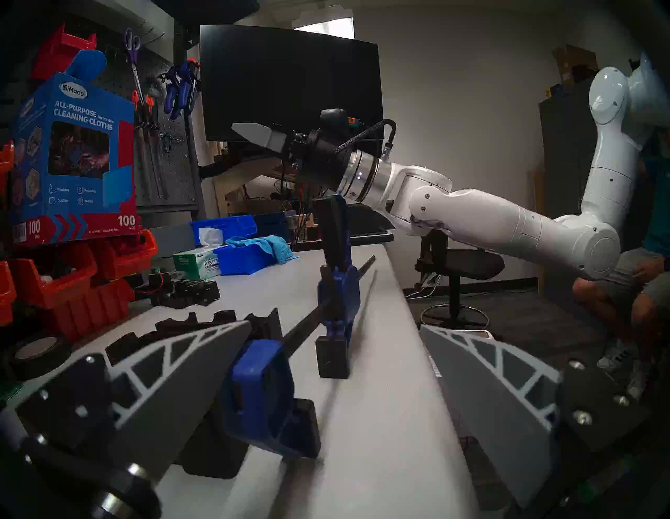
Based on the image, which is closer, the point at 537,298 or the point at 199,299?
the point at 199,299

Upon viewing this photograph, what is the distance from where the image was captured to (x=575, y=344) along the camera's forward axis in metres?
1.389

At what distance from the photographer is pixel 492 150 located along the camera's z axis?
221.8 cm

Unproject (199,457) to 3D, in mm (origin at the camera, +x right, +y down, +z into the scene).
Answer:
(-78, 113, 126)

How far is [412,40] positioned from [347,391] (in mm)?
2968

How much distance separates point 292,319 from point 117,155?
38.8cm

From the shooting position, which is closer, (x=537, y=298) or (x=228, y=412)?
(x=228, y=412)

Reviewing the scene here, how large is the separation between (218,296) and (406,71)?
2637 mm

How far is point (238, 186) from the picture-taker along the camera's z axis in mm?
1153

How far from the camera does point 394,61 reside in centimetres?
214.1

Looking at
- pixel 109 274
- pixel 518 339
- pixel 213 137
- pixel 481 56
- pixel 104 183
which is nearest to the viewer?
pixel 104 183

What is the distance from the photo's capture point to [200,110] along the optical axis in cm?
102.9

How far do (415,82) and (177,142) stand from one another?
2276 millimetres

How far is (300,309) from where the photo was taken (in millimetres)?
391

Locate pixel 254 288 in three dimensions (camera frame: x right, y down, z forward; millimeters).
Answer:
(-170, 58, 534)

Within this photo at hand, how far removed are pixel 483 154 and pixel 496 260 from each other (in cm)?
132.1

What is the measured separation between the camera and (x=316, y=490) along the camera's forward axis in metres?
0.121

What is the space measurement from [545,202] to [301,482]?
9.121 ft

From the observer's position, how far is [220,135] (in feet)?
2.225

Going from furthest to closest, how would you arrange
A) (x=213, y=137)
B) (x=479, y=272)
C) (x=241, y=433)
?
1. (x=479, y=272)
2. (x=213, y=137)
3. (x=241, y=433)

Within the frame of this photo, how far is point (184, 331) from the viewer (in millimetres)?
211

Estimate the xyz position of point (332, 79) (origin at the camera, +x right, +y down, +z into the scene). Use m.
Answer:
(-0.006, -0.601, 0.783)
